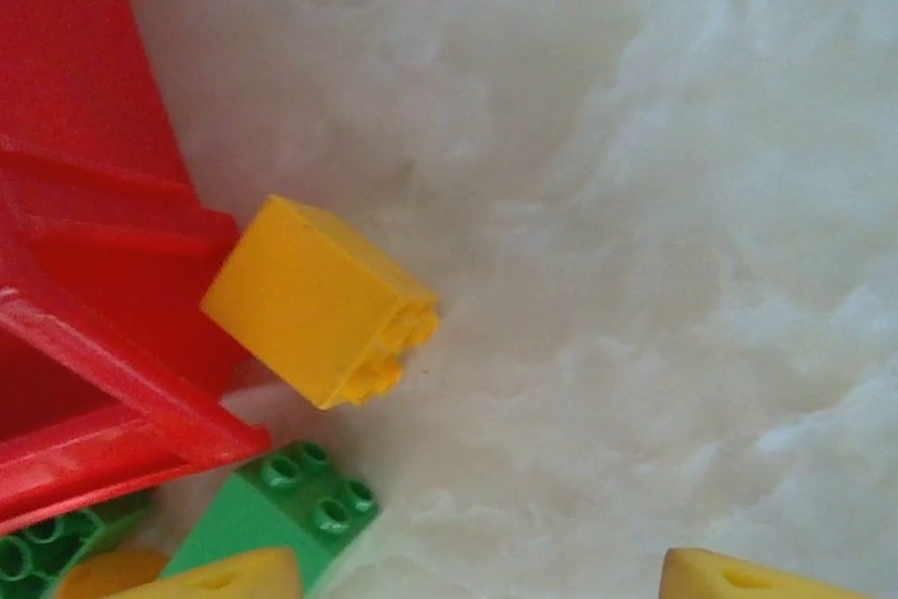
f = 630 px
If you index the photo as a matrix with rows counted from the top, does the yellow lego located at (305, 293) sit in an earlier row than the yellow block located at (118, 571)?
yes
Which side of the photo, top or bottom, should a crop start from so that the yellow lego located at (305, 293) disappears before the yellow block located at (118, 571)?
top
Suppose the yellow block located at (118, 571) leans over sideways onto the green lego located at (283, 499). Which side of the yellow block located at (118, 571) should be propped, left or right, camera's view?
right
To crop away whatever lies beyond the yellow lego located at (305, 293), on the side opposite the yellow block located at (118, 571), which edge of the image would you trim, right or left?
right
If I flick the yellow lego located at (305, 293) sideways toward whichever left-or-right border of the image is closest, does it go right or left?
left
